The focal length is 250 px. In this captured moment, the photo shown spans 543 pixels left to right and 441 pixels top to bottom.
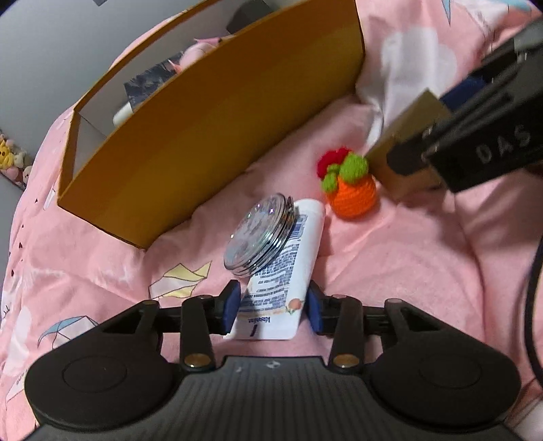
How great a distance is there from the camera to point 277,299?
0.14m

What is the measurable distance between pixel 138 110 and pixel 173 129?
32 millimetres

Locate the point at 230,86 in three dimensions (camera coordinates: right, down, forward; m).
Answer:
(-0.031, -0.102, 0.163)

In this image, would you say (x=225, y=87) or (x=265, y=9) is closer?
(x=225, y=87)

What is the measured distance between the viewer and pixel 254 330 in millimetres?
133

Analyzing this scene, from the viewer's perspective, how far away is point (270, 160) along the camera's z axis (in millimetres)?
225

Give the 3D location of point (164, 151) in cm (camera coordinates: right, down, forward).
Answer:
(-8.1, -5.6, 17.2)

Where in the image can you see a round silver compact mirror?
(259,233)

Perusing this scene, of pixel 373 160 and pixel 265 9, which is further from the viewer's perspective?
pixel 265 9

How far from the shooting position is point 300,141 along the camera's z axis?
0.22 metres

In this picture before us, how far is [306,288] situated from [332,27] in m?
0.21

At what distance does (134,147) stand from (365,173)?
0.17 metres

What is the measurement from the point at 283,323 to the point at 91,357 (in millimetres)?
95

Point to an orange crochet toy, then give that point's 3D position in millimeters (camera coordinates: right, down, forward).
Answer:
(351, 187), at (56, -28, 174)

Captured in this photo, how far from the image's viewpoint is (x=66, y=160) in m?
0.18

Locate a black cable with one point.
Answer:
(533, 271)

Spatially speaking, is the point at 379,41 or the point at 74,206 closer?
the point at 74,206

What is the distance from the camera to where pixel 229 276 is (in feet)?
0.65

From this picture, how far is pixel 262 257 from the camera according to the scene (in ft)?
0.55

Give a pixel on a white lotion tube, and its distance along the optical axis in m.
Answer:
(288, 257), 0.155 m

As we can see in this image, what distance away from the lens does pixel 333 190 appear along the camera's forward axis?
7.12 inches
